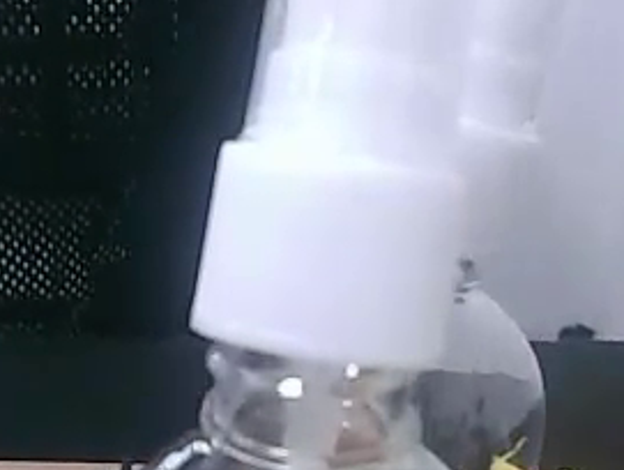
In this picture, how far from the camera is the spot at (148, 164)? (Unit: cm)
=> Around 35.6cm.
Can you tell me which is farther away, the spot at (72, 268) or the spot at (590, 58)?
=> The spot at (590, 58).
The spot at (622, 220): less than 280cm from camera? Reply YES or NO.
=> YES.
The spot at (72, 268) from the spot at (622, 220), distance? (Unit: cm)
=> Around 136.6cm.
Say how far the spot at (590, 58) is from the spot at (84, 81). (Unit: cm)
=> Around 137.7cm.
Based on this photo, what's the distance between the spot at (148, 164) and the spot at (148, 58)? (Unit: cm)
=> Around 4.0cm.
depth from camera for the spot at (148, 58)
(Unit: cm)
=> Around 33.2cm.
